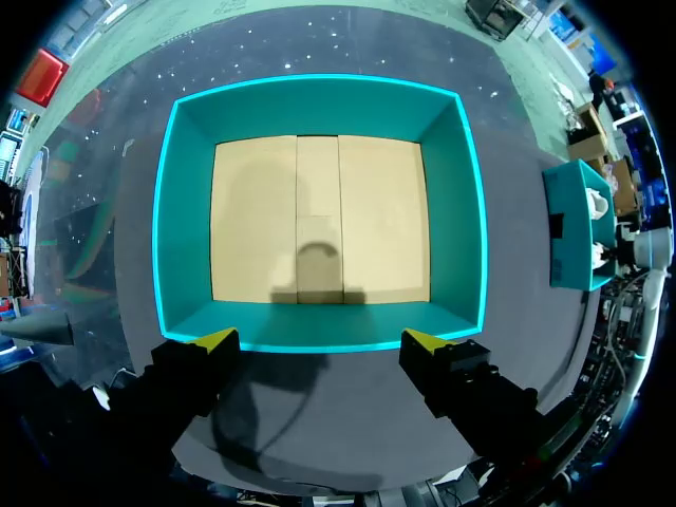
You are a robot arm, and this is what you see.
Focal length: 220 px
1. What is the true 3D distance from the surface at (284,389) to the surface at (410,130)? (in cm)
48.5
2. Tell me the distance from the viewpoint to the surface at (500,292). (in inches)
13.8
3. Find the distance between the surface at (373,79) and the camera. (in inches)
7.8
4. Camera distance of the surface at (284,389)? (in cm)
33.8
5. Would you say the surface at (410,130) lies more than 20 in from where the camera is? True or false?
False
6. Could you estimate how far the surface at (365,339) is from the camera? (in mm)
212
